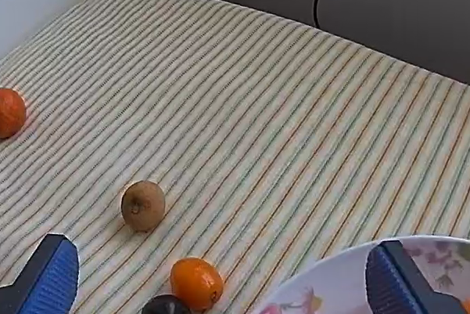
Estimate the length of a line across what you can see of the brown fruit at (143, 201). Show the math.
Physical size ≈ 2.9 cm
Edges: (143, 181), (143, 232)
Size in the image = 232 - 181 = 51 px
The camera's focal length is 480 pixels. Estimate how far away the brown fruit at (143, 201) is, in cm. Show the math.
Distance from the camera = focal length × physical size / size in the image = 480 × 2.9 / 51 = 27.3 cm
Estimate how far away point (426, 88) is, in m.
0.307
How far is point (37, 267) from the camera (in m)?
0.097
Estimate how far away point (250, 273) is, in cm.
23.8
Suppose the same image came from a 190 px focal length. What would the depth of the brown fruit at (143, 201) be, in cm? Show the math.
Distance from the camera = focal length × physical size / size in the image = 190 × 2.9 / 51 = 10.8 cm
